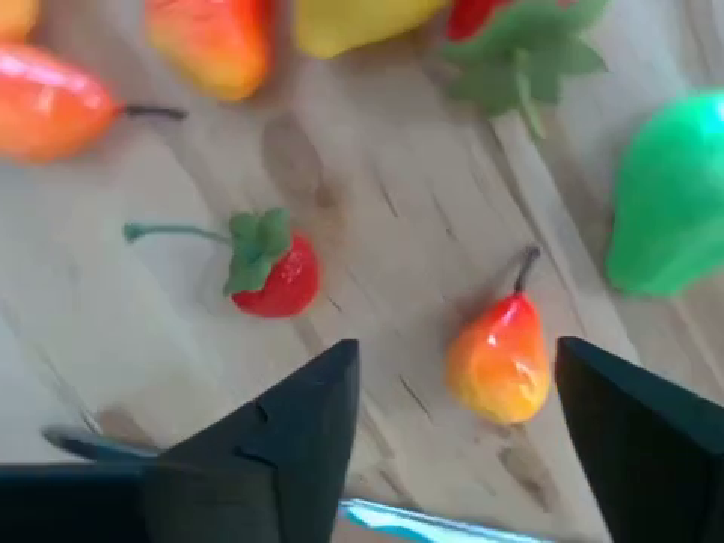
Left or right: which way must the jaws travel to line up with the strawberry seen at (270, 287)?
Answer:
Left
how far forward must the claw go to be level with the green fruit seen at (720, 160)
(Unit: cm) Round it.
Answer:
3 centimeters
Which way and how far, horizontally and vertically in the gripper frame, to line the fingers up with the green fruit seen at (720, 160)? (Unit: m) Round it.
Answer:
Right by 0.07 meters, up by 0.04 meters
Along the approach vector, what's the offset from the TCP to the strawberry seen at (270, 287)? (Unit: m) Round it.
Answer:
0.03 meters
